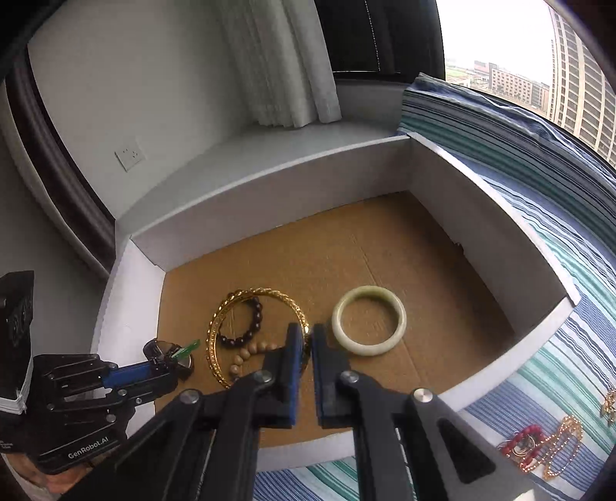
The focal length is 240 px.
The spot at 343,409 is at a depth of 6.6 cm.
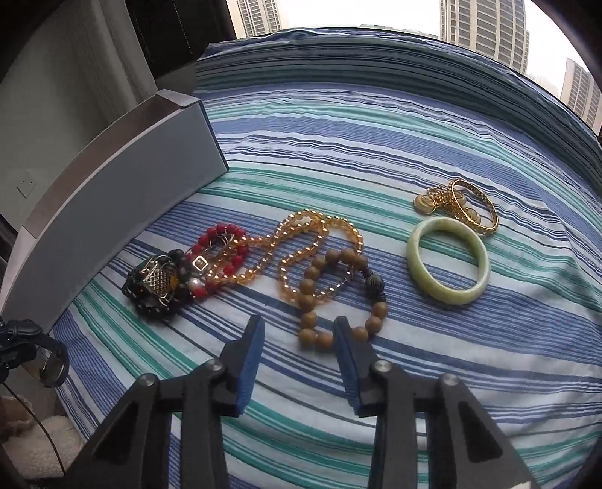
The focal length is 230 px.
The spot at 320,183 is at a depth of 22.9 cm.
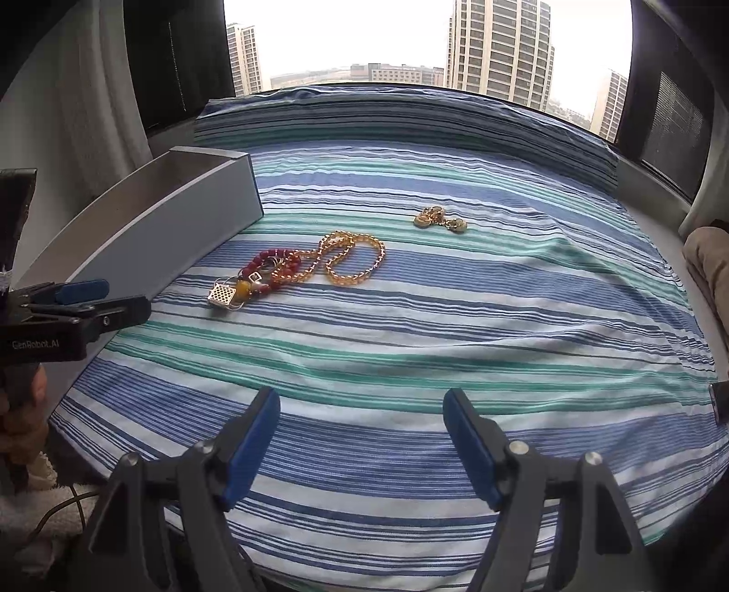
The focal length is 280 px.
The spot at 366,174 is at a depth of 45.3 cm.
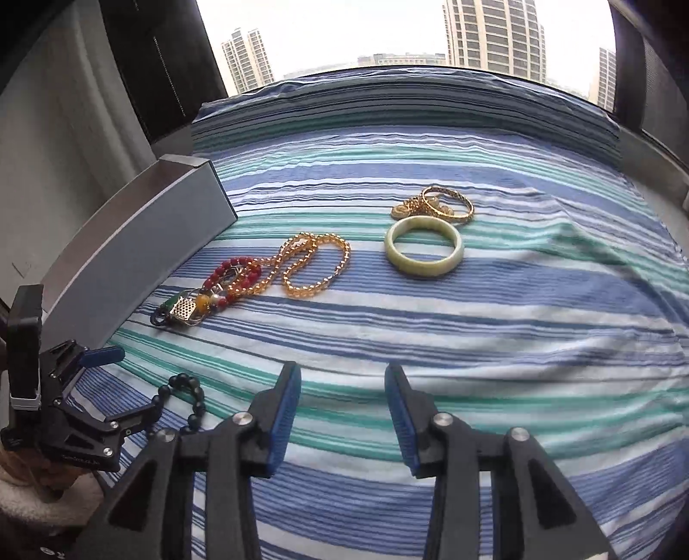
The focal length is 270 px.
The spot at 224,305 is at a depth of 25.3 cm.
